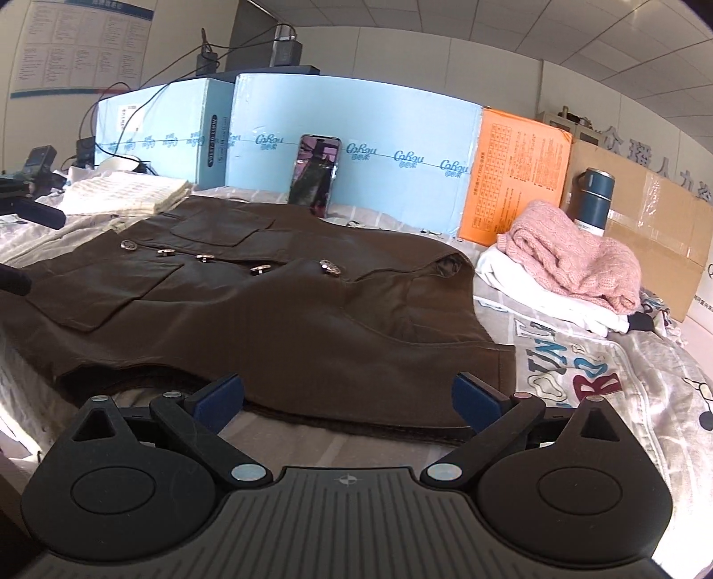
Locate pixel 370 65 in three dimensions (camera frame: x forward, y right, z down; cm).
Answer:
(344.7, 32.3, -289.3)

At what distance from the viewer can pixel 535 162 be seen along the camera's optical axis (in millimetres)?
555

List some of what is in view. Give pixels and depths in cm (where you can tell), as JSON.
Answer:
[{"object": "brown vest", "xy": [276, 312], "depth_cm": 22.2}, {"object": "bed cover", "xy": [624, 400]}]

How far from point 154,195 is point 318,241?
351mm

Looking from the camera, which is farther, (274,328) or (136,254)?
(136,254)

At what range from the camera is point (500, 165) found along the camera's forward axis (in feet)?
1.937

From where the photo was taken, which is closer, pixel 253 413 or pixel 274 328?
pixel 253 413

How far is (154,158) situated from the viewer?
2.191 ft

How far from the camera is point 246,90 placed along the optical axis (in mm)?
541

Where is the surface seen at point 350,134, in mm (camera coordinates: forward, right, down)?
(566, 11, -299)

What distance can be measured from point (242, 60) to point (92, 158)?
10.300 feet

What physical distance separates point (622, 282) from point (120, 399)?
0.505 m

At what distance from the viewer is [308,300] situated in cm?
25.0

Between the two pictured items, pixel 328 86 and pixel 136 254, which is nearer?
pixel 136 254

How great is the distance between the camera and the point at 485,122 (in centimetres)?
57.1

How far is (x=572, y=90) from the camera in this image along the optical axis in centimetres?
276.3

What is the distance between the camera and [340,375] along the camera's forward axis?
0.191m

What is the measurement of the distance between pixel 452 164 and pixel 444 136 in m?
0.056
